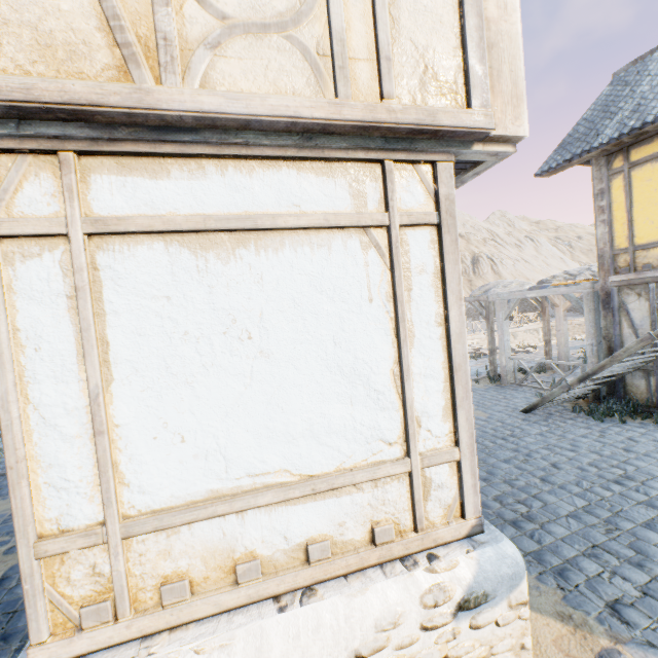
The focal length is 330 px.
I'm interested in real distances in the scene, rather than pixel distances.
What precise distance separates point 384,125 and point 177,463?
8.27ft

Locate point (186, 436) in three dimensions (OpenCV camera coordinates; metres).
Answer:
(-0.89, 0.67, 2.07)

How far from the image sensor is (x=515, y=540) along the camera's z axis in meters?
3.84

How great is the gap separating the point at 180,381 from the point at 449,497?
216 cm

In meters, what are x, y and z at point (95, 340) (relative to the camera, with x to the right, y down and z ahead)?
(-1.35, 0.07, 1.90)

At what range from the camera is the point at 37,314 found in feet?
6.09

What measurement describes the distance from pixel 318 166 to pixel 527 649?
3.81 m

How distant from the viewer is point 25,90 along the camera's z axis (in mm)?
1624

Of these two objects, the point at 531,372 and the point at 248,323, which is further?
the point at 531,372

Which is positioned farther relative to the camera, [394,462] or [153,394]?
[394,462]

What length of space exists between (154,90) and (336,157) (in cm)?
110

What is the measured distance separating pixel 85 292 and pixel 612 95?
12385mm

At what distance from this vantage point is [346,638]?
206cm

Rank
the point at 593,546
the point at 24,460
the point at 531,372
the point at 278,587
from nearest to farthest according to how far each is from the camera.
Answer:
1. the point at 24,460
2. the point at 278,587
3. the point at 593,546
4. the point at 531,372

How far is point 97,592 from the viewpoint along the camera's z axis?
1.95 m

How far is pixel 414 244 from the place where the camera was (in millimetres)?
2451

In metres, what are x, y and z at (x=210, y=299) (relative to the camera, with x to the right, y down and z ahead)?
(-0.75, -0.19, 2.09)

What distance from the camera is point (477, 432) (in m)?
7.11

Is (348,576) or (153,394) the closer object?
(153,394)

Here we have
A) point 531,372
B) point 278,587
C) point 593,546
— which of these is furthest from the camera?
point 531,372

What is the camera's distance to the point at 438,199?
8.05 ft

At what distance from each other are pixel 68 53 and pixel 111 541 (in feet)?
8.82

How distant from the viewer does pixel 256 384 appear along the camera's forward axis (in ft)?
7.12
